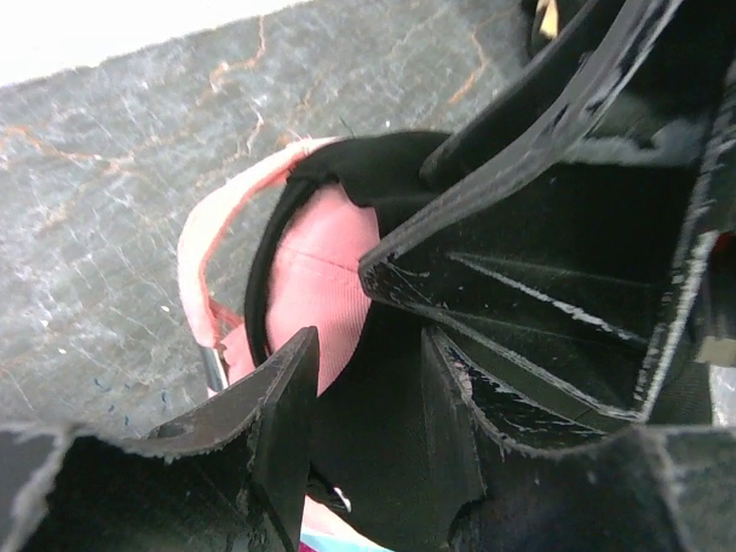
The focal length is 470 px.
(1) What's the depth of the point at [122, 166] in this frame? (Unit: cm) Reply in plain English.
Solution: The distance from the camera to the point at [122, 166] is 38.4 cm.
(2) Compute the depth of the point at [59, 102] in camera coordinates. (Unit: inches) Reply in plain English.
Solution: From the lens, the point at [59, 102] is about 15.2 in away.
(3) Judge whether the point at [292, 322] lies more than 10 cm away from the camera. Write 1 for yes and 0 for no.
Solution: 1
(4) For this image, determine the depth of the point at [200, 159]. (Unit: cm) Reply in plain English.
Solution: From the viewpoint of this photo, the point at [200, 159] is 40.3 cm away.
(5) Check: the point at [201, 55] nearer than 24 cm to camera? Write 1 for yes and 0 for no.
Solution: 0
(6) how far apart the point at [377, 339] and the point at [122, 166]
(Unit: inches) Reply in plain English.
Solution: The estimated distance from the point at [122, 166] to the point at [377, 339] is 12.9 in.
